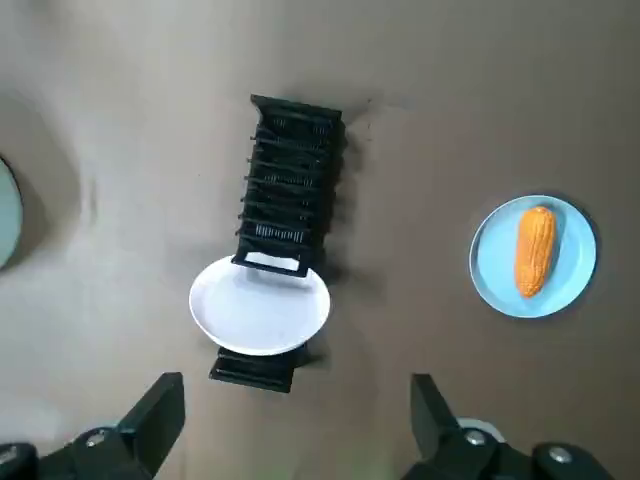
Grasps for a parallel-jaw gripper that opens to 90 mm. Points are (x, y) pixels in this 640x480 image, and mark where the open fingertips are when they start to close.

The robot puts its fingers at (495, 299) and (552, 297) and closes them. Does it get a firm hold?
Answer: No

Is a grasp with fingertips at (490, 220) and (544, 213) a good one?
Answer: No

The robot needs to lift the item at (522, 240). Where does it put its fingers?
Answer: [[502, 252], [555, 251]]

